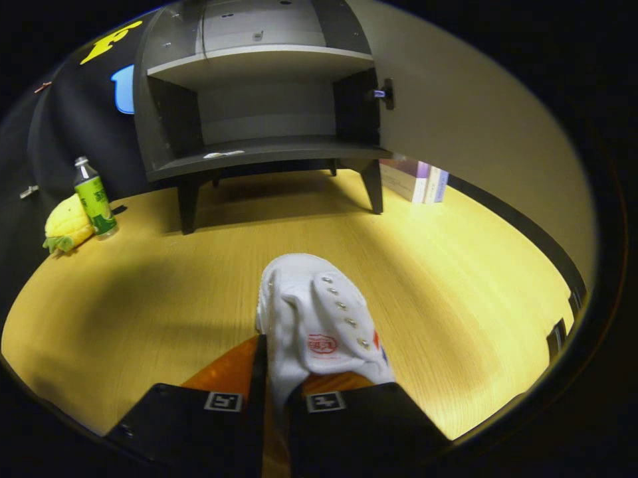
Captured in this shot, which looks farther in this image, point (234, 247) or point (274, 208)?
point (274, 208)

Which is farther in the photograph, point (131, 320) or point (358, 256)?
point (358, 256)

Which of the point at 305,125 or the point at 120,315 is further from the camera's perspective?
the point at 305,125

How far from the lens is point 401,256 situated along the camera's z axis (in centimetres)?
27.1

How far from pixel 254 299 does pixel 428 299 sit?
186mm

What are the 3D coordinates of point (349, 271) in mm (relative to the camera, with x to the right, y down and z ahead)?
(36, 41, 244)

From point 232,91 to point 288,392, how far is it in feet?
1.93

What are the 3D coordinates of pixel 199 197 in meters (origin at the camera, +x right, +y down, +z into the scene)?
(-0.264, -0.111, 0.426)

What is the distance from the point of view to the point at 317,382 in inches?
3.13

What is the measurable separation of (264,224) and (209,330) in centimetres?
20.4

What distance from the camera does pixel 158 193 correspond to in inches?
18.83

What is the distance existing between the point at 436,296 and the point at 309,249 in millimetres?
171

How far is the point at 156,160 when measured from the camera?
21.8 centimetres

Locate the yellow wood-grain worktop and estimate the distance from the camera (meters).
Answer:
(131, 312), 0.158 meters

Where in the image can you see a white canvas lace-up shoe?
(317, 318)

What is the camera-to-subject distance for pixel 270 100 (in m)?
0.41

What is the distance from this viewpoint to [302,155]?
26.5cm

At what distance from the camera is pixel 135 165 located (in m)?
0.44

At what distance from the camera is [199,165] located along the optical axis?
0.763 feet
